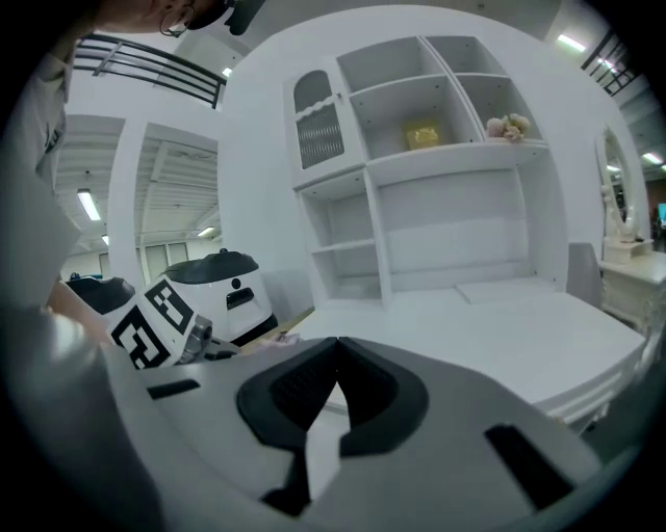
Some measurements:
Of point (310,335) and point (454,240), the one nearer the lens is point (310,335).
The z-distance from the camera to point (416,330) is 14.6 inches.
Comparing point (215,229) and point (349,250), the smaller distance from the camera belongs to point (349,250).
The camera is separated from point (306,207) by 23.7 inches.
